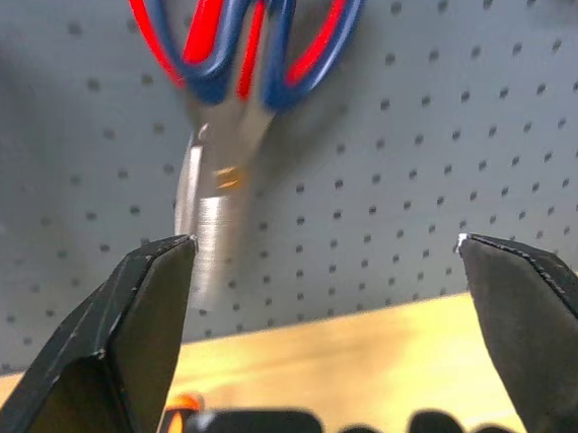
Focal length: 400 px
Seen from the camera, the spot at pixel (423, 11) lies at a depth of seven inches.
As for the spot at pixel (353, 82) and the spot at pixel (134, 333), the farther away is the spot at pixel (353, 82).
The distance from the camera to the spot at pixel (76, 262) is ten inches.
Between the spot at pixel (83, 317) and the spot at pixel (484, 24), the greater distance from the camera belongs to the spot at pixel (484, 24).
